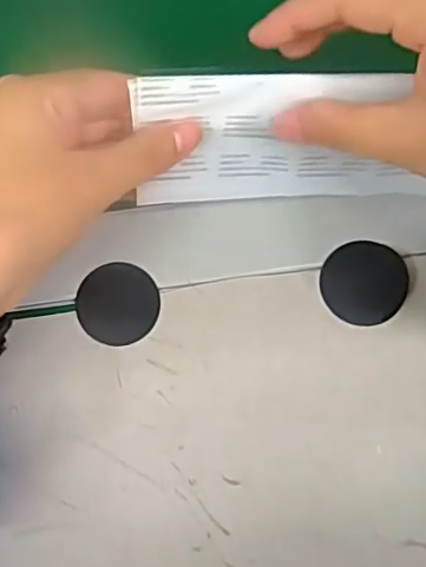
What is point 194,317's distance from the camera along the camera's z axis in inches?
11.80

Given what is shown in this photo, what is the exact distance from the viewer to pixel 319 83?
0.250 metres

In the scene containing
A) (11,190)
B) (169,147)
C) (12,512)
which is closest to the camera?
(11,190)

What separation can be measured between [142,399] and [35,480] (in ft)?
0.197

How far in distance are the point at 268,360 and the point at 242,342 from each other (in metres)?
0.014

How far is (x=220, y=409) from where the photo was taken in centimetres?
29.5

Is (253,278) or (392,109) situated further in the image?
(253,278)

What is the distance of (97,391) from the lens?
0.960 feet

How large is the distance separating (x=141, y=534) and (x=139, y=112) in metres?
0.178

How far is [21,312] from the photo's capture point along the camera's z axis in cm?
28.7

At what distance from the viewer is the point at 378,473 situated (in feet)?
0.959

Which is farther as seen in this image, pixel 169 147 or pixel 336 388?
pixel 336 388

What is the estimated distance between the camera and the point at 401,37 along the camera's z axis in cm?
21.9

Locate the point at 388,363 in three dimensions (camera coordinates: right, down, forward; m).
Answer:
(0.075, 0.036, 0.299)

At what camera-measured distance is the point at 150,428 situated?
0.291 metres

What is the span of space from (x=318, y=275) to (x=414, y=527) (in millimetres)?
115

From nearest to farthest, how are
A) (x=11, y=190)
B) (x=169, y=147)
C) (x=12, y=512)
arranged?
(x=11, y=190) → (x=169, y=147) → (x=12, y=512)

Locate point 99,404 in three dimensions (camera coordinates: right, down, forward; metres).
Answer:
(-0.052, 0.055, 0.292)

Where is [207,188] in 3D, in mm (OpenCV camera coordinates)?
(-4, -39, 273)

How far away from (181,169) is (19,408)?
5.05 inches

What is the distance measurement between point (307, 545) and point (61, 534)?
0.107 metres

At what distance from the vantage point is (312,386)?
29.8 cm

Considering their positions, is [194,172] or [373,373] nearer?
[194,172]
